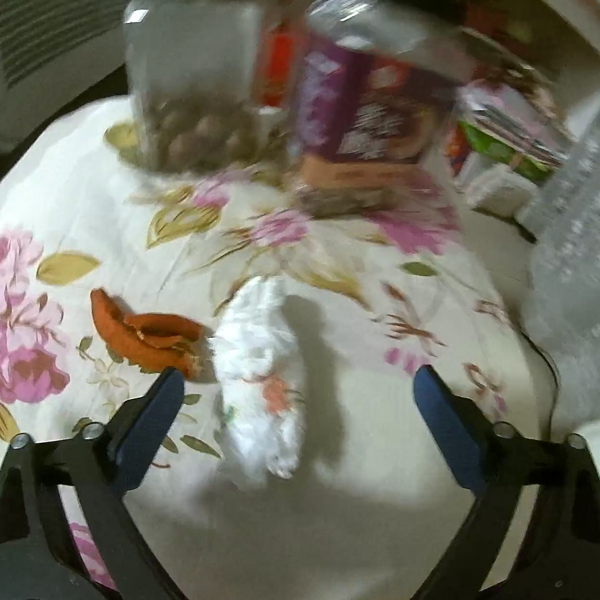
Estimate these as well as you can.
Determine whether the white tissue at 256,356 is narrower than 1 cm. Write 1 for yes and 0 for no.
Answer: 0
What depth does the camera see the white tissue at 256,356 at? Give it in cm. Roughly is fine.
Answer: 11 cm.
